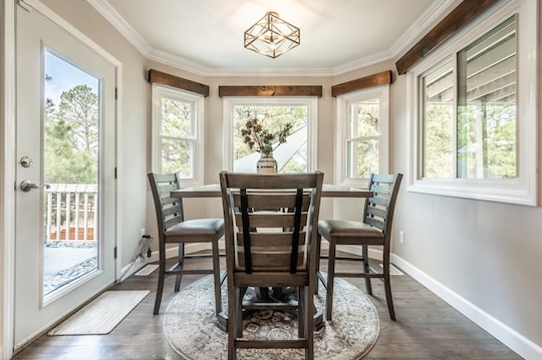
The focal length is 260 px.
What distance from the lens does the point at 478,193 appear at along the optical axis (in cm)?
176

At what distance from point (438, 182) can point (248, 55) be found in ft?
7.81

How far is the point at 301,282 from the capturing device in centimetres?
119

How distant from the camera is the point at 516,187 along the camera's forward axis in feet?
4.98

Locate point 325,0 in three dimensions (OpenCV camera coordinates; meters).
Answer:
(0.44, -1.44, 2.07)

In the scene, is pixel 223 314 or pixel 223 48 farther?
pixel 223 48

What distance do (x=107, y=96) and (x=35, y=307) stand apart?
5.37 feet

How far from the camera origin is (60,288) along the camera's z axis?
5.86ft

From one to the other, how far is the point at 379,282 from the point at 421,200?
2.81ft

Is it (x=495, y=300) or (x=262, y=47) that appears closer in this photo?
(x=495, y=300)

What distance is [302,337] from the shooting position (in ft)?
4.88

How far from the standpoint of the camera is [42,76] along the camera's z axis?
1615mm

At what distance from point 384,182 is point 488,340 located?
1.12 meters

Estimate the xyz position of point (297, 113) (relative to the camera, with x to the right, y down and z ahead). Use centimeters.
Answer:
(36, -90, 352)

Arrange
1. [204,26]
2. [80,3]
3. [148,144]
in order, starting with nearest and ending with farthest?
[80,3]
[204,26]
[148,144]

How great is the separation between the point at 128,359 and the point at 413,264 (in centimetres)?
246

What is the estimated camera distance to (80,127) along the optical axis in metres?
1.98

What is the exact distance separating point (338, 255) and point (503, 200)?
193 centimetres

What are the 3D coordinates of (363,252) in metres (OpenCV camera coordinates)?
(0.75, 0.58, 2.13)

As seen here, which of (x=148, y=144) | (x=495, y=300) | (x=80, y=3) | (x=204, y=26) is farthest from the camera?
(x=148, y=144)

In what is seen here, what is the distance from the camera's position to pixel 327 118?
11.3 feet

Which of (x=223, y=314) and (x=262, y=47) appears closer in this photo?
(x=223, y=314)

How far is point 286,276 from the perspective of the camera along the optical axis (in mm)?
1188
